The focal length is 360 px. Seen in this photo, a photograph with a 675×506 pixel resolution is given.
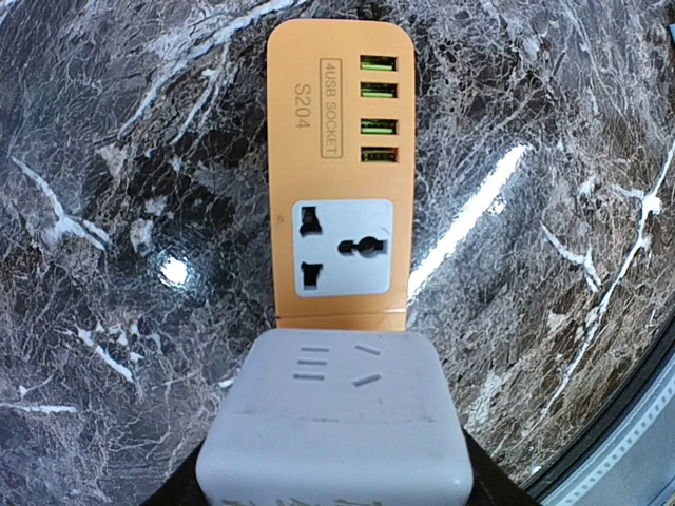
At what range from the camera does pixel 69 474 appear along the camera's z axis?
0.181 metres

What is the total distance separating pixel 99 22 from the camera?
114mm

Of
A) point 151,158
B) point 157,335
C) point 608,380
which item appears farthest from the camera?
point 608,380

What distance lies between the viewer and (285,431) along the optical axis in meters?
0.066

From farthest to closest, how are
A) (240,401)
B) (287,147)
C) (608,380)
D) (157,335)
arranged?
(608,380) > (157,335) > (287,147) > (240,401)

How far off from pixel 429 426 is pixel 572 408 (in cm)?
23.0

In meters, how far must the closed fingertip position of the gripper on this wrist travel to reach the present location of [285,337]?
0.035

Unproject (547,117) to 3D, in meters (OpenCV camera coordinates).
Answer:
(0.109, -0.068, 0.148)

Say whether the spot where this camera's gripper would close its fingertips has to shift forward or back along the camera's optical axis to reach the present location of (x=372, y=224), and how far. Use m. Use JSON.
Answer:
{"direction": "forward", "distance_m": 0.029}

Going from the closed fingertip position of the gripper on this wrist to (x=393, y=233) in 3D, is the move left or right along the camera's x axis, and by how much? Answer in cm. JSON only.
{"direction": "right", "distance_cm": 2.0}

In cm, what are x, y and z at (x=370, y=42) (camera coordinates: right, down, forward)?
(1.4, -6.9, 10.4)

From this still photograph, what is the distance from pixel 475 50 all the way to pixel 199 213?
5.57 inches

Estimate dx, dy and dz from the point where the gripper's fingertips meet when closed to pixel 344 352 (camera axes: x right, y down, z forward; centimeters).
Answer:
(0.2, -2.8, 0.2)

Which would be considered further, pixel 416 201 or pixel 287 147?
pixel 416 201

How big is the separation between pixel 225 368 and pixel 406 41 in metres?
0.160

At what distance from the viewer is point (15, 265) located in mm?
138

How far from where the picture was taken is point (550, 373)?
7.68 inches

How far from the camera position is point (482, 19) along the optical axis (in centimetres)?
13.2

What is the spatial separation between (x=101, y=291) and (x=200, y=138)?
8.6 centimetres

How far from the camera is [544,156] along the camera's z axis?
154 mm

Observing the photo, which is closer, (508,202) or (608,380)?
(508,202)

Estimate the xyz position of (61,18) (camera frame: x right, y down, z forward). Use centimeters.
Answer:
(-12.2, -10.8, 10.9)

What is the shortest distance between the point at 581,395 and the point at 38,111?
0.374 meters

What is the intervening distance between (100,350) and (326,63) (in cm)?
16.9

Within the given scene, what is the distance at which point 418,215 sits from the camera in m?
0.156

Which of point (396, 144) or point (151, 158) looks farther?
point (151, 158)

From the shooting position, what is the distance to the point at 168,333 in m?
0.158
